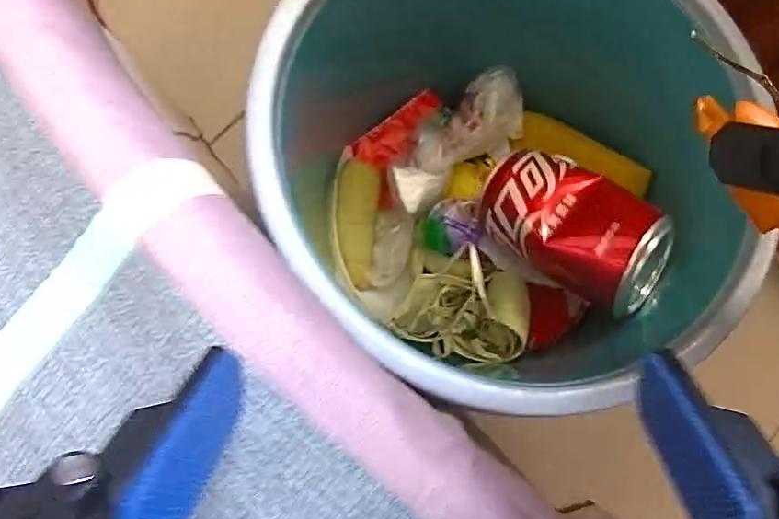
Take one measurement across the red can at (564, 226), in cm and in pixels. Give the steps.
Physical size ≈ 10.2 cm
Edge pixels: (484, 184), (659, 277)
Size in pixels = √((659 − 484)² + (277 − 184)²) = 198 px
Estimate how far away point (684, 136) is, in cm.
29.5
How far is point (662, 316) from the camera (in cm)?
24.7
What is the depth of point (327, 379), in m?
0.133
